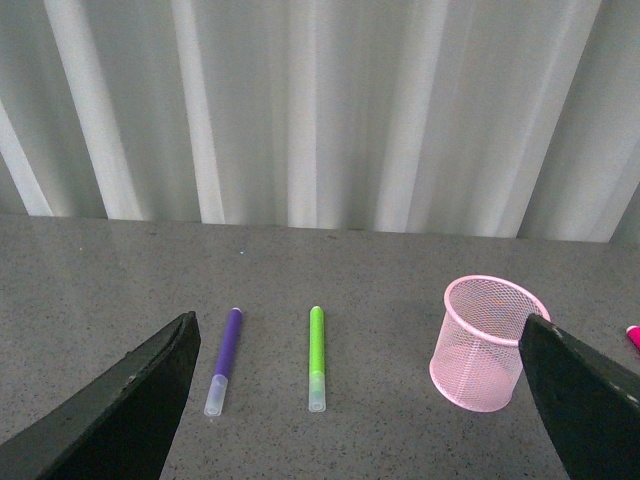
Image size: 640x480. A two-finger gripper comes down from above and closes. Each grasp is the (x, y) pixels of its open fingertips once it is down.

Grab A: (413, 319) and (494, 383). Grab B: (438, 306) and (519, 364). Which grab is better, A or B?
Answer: B

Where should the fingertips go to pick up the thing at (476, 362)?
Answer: [[441, 301], [535, 342]]

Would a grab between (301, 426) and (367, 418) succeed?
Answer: No

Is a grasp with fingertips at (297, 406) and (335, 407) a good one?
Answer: No

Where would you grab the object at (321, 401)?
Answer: [[300, 354], [333, 355]]

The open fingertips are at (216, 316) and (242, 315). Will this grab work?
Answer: No

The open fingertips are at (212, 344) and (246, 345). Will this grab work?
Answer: Yes

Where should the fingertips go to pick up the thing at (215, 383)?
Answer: [[209, 355], [244, 356]]

